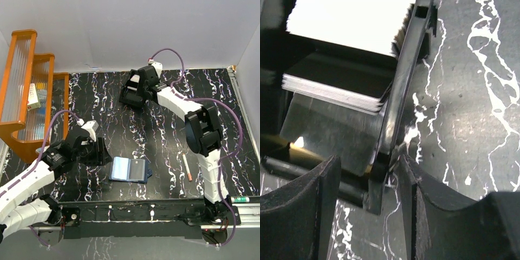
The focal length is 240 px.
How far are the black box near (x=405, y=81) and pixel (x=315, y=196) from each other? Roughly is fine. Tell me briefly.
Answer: About 9 cm.
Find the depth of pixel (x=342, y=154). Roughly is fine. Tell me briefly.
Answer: Roughly 19 cm.
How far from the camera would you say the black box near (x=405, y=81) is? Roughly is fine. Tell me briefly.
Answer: 14 cm.
